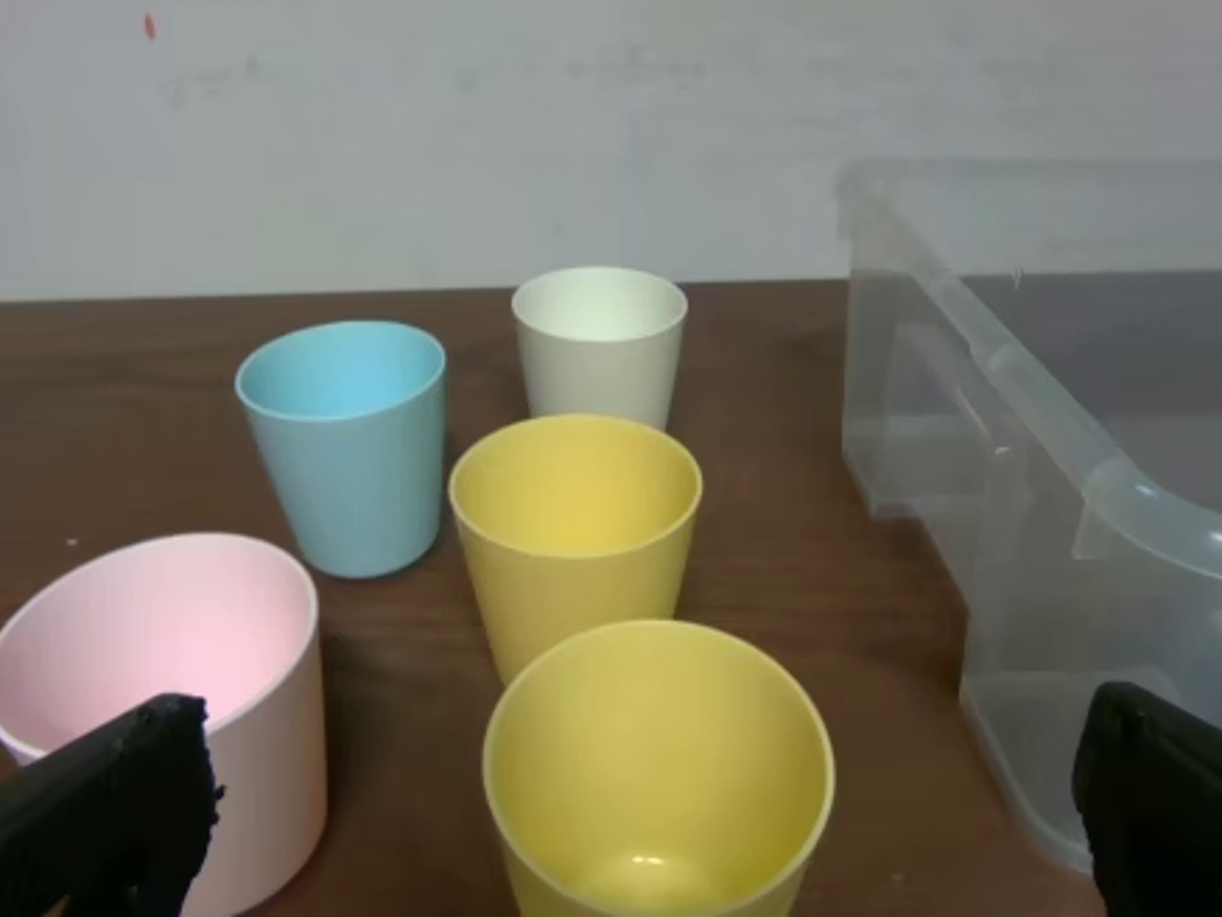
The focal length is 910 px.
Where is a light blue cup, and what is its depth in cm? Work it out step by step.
Pixel: (336, 387)
Edges: (339, 322), (339, 574)
Size in the image = 574 − 322 = 252 px
Physical size ≈ 9.9 cm
Depth = focal length × physical size / size in the image = 910 × 9.9 / 252 = 35.8 cm
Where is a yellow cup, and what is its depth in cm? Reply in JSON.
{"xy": [574, 487], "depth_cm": 31.8}
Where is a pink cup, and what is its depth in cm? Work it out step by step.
Pixel: (183, 613)
Edges: (68, 577), (323, 815)
Size in the image = √((323 − 68)² + (815 − 577)²) = 349 px
Physical size ≈ 9.5 cm
Depth = focal length × physical size / size in the image = 910 × 9.5 / 349 = 24.8 cm
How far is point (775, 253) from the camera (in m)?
0.605
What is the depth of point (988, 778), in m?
0.287
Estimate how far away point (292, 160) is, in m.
0.546
